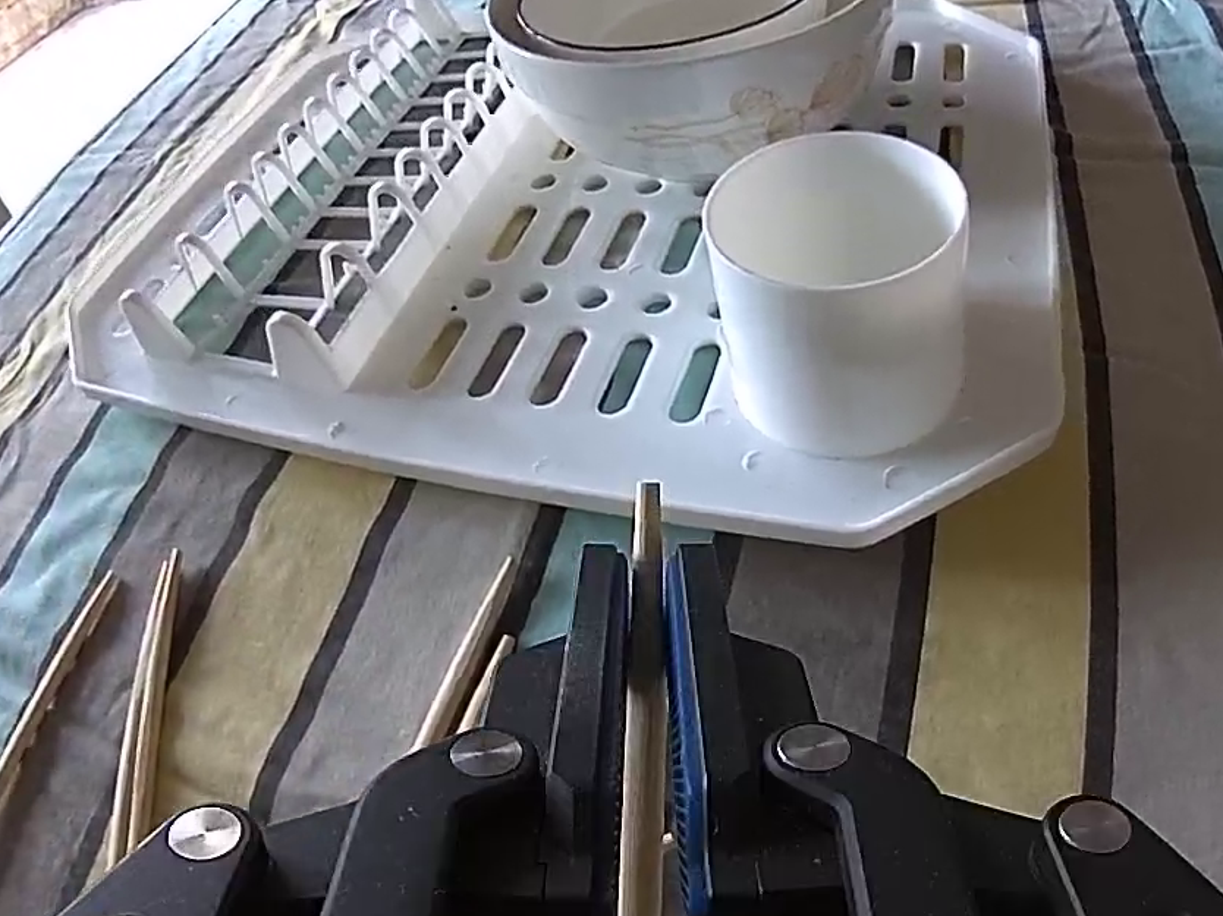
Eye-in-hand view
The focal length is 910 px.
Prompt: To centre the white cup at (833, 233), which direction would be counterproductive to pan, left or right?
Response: left

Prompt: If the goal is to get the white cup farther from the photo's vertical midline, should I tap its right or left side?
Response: left

